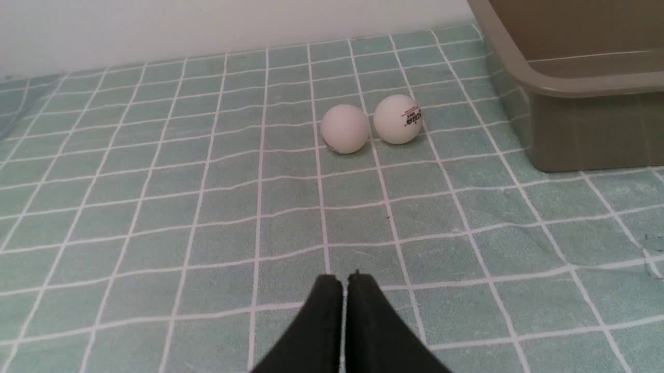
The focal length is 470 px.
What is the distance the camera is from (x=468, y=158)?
368 mm

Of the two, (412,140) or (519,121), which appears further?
(412,140)

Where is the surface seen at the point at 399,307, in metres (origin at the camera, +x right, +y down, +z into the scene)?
(0.038, 0.067, 0.271)

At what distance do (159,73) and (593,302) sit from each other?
1.548ft

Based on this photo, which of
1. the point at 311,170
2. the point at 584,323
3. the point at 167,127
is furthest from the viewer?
the point at 167,127

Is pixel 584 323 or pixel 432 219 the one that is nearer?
pixel 584 323

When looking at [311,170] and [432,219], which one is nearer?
[432,219]

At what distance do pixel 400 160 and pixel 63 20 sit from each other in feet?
1.36

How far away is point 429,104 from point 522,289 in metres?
0.21

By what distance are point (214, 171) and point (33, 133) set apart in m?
0.21

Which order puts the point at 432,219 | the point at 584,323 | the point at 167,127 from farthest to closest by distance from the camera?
the point at 167,127 > the point at 432,219 > the point at 584,323

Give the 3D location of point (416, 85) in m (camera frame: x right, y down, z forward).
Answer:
(0.081, -0.105, 0.460)

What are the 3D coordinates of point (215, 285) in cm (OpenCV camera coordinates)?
(-7.4, 5.8, 29.5)

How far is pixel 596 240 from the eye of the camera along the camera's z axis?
0.30m

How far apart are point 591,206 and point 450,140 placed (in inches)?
4.59

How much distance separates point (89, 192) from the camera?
0.38 m

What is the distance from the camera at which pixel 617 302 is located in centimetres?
26.2

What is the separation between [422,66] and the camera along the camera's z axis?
1.600 feet

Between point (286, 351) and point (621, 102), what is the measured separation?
28.3cm

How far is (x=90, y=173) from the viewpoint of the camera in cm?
39.4

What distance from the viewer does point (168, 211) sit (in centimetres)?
35.0

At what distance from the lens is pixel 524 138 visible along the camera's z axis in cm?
35.0

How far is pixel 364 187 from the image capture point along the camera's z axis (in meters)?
0.35
